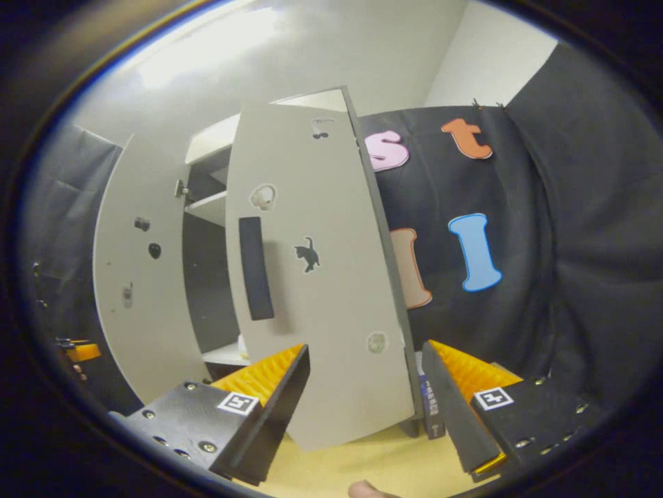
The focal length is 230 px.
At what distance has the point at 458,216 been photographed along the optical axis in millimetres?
706

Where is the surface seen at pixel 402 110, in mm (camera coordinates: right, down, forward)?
(316, -774, 838)

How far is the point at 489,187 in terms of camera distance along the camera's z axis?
2.257ft

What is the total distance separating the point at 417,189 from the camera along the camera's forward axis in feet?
2.493

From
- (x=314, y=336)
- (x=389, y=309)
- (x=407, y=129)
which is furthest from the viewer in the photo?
(x=407, y=129)

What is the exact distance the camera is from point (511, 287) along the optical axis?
0.624 meters

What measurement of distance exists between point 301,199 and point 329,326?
0.228 meters

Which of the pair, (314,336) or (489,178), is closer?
(314,336)

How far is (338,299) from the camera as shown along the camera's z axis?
1.074ft

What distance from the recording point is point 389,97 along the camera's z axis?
165.3cm

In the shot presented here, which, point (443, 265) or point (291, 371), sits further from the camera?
point (443, 265)

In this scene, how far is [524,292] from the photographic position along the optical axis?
605mm

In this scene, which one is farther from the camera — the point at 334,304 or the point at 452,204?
the point at 452,204

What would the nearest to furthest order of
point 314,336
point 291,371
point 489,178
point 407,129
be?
point 291,371 → point 314,336 → point 489,178 → point 407,129

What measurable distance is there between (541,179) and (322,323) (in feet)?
3.663

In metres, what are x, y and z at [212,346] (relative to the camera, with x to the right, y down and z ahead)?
(-0.349, 0.302, 0.505)

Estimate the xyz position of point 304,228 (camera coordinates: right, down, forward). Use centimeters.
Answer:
(-4.2, -3.5, 33.7)

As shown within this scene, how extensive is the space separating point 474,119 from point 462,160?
1.122 ft

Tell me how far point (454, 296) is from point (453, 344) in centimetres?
21.7

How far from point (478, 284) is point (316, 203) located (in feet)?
2.223

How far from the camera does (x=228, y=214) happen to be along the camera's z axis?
0.948 ft

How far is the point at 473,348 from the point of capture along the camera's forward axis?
0.644 metres

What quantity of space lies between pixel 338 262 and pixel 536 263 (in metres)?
0.850
